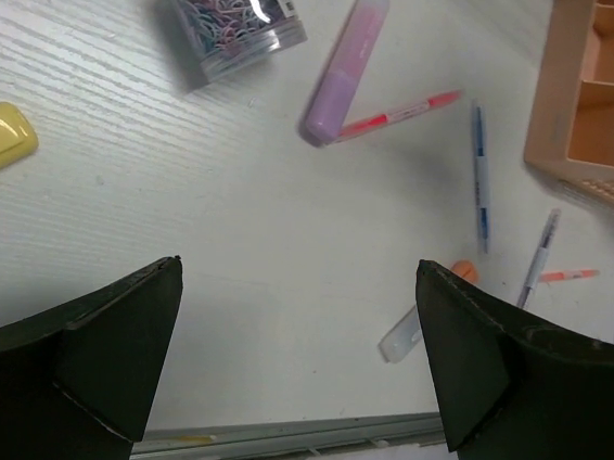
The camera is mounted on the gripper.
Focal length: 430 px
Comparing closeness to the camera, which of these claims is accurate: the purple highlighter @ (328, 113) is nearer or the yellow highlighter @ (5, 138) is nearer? The yellow highlighter is nearer.
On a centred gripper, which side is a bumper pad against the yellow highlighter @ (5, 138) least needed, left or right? Right.
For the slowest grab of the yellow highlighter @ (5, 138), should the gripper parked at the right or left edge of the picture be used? Right.
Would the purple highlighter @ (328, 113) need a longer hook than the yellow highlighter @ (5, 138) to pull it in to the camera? Yes.
